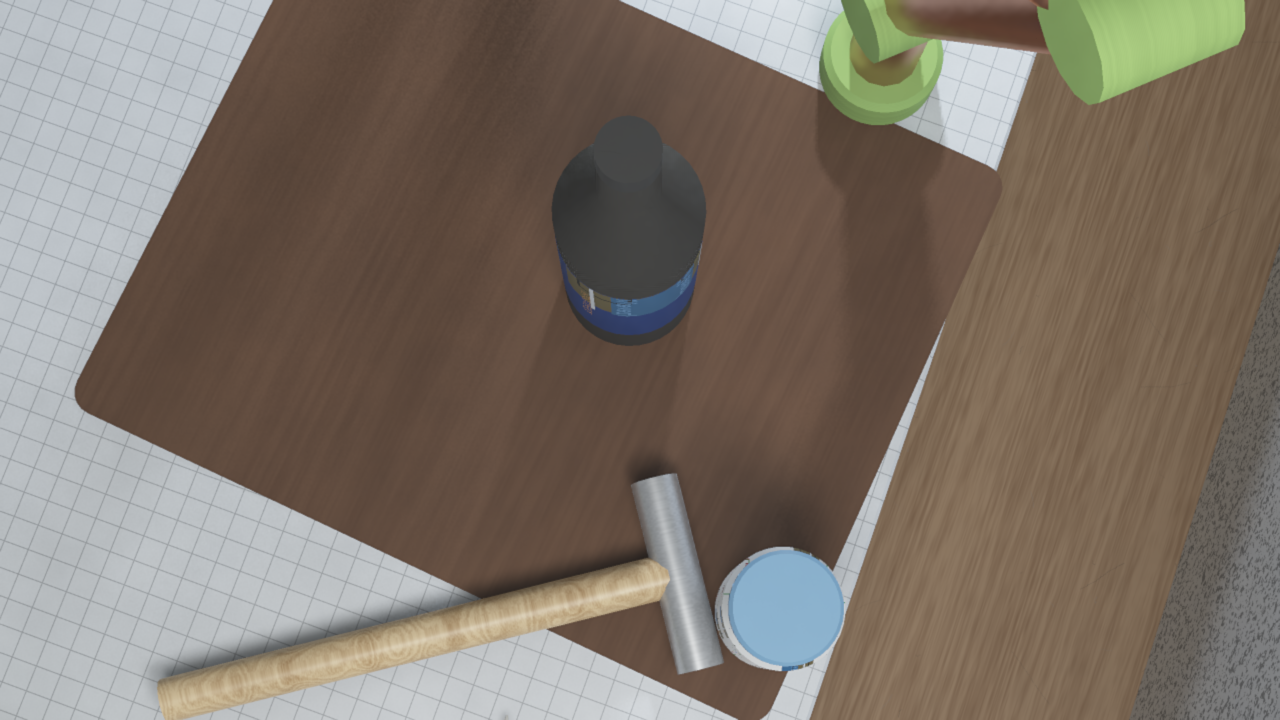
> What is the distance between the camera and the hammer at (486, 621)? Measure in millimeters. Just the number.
1061
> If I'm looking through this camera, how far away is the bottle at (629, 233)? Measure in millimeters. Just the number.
889
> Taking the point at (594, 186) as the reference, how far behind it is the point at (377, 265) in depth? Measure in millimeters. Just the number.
238
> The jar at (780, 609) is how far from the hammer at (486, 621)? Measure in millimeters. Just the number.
182
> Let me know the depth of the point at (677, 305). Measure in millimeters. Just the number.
1038
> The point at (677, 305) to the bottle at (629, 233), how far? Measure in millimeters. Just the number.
154
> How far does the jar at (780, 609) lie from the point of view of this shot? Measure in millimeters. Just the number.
971
